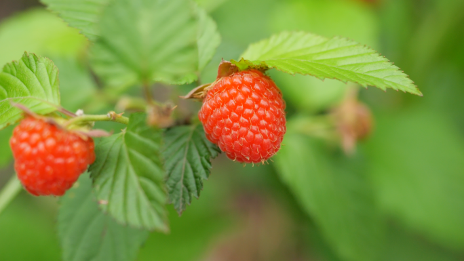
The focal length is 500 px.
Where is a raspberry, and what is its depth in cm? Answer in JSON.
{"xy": [245, 116], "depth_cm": 9.7}
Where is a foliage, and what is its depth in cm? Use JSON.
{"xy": [132, 176], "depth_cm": 9.3}
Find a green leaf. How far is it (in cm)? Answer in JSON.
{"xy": [326, 60], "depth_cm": 9.7}
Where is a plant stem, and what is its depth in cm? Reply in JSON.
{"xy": [100, 118], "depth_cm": 9.5}
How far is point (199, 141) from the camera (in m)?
0.106
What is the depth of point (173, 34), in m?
0.092
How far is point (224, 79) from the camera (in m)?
0.099
